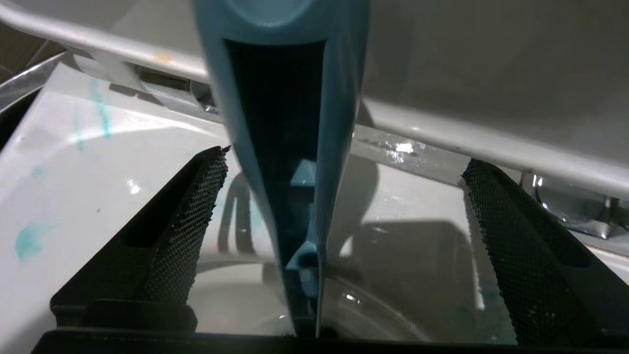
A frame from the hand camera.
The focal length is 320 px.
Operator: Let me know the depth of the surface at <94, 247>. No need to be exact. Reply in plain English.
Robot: The depth of the surface at <94, 247> is 15 centimeters.
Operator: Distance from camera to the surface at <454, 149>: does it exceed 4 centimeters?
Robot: yes
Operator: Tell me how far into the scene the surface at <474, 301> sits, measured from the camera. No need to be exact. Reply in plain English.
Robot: The camera sees the surface at <474, 301> at a depth of 12 centimeters.
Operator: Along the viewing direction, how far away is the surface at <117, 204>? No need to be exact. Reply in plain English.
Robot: Relative to the camera, the surface at <117, 204> sits at a depth of 16 centimeters.
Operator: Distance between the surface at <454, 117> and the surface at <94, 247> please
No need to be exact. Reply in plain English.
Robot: The straight-line distance between the surface at <454, 117> and the surface at <94, 247> is 17 centimeters.
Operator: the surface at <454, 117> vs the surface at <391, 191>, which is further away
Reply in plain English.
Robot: In terms of distance to the camera, between the surface at <454, 117> and the surface at <391, 191> the larger belongs to the surface at <391, 191>.
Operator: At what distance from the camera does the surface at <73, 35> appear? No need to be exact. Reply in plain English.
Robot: From where the picture was taken, the surface at <73, 35> is about 14 centimeters away.
